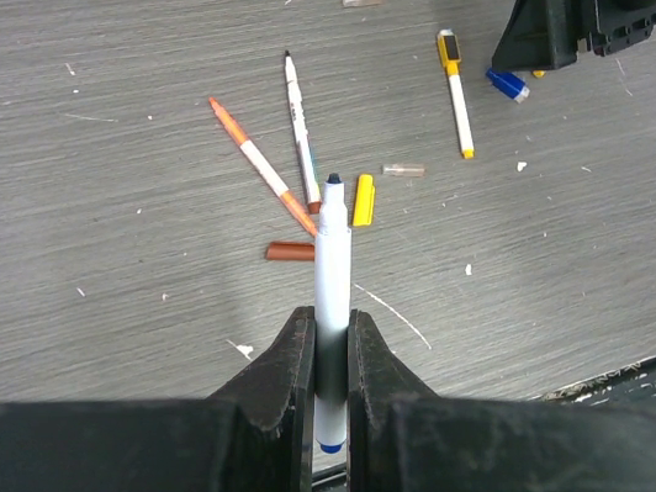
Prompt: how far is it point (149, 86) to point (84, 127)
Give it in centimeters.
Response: 5.7 centimeters

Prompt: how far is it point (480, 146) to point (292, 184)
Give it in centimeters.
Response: 16.6 centimeters

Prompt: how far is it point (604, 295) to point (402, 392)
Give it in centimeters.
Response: 40.1 centimeters

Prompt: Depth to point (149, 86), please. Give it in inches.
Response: 14.6 inches

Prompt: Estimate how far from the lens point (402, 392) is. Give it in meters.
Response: 0.083 meters

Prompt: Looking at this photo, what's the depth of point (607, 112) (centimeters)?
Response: 44.5 centimeters

